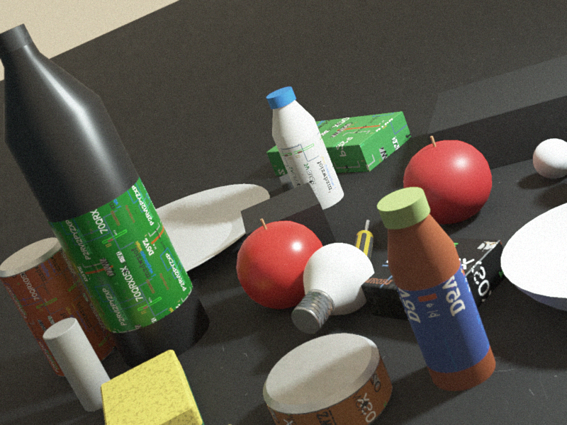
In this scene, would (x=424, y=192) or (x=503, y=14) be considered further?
(x=503, y=14)

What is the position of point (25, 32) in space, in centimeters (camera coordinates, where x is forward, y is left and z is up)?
(65.2, 21.0, 14.7)

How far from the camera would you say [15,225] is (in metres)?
1.400

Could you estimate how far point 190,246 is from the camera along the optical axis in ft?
3.127

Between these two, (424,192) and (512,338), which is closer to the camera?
(512,338)

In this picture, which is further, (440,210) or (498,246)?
(440,210)

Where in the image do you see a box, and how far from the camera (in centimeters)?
(356, 142), 95.6 centimeters

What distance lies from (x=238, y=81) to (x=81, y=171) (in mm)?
1191

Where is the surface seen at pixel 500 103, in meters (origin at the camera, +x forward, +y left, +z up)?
(0.823, -0.223, 0.112)

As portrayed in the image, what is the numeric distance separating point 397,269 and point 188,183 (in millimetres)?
755

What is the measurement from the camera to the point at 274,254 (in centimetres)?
68.1

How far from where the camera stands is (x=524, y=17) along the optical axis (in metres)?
1.334

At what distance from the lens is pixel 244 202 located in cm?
99.3

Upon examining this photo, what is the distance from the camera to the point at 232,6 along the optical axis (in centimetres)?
345.7

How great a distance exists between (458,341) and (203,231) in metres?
0.520

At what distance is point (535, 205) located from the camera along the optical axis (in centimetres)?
71.5

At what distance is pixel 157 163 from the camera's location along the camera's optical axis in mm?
1408

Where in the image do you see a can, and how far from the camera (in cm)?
(329, 383), 52.4 cm

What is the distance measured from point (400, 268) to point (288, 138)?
401 millimetres
